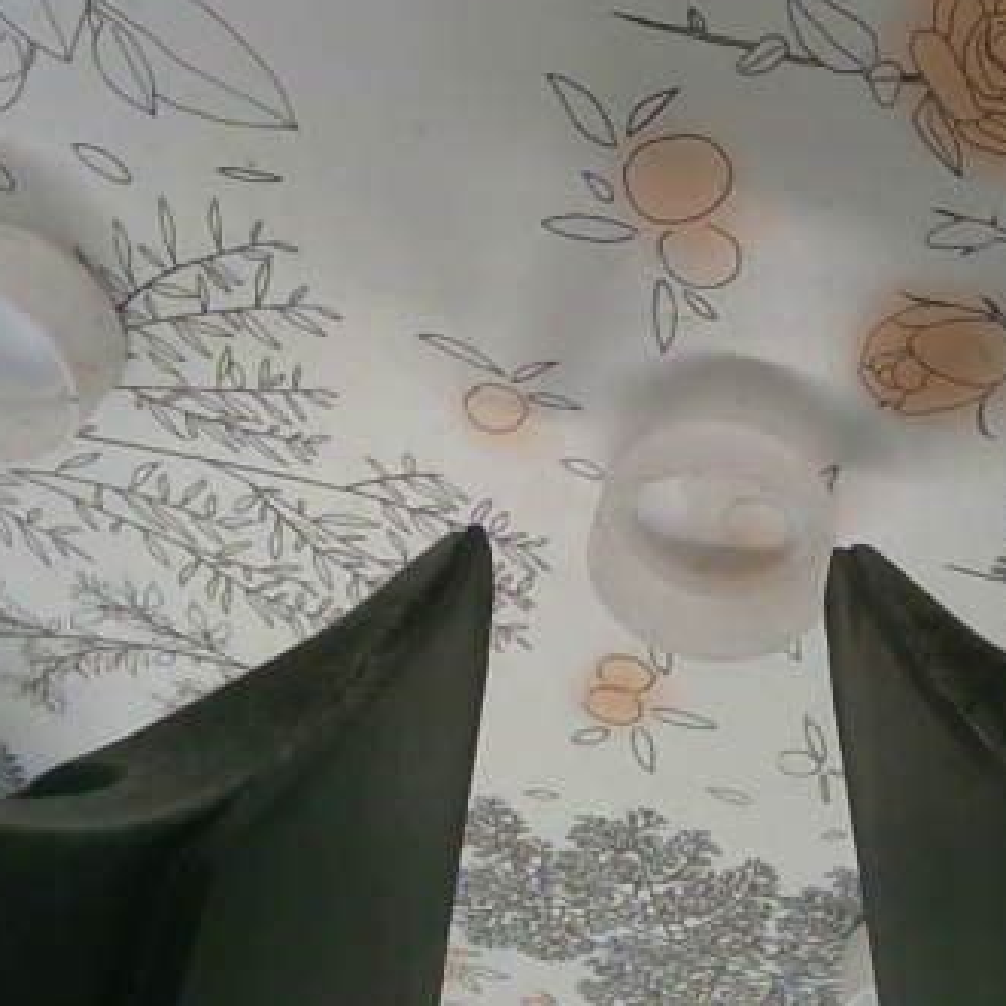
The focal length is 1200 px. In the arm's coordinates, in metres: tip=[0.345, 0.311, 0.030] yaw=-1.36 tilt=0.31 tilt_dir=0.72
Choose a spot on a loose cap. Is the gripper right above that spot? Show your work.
Loose cap: pixel (709, 533)
Going straight down, the gripper lands at: (672, 490)
Offset right in the picture ~ 0.004 m
Offset up in the picture ~ -0.009 m
Picture right, in the arm's axes = (cos(yaw), sin(yaw)) = (cos(-1.36), sin(-1.36)) = (0.209, -0.978)
Picture up, in the arm's axes = (-sin(yaw), cos(yaw)) = (0.978, 0.209)
Move = offset right * picture right + offset up * picture up = 0.004 * (0.209, -0.978) + (-0.009) * (0.978, 0.209) = (-0.008, -0.006) m
Goal = tip + move = (0.345, 0.311) + (-0.008, -0.006) = (0.337, 0.305) m
Length of the move = sqrt((-0.008)**2 + (-0.006)**2) = 0.010 m
Lined up (within 0.02 m)? 0.010 < 0.02, so yes
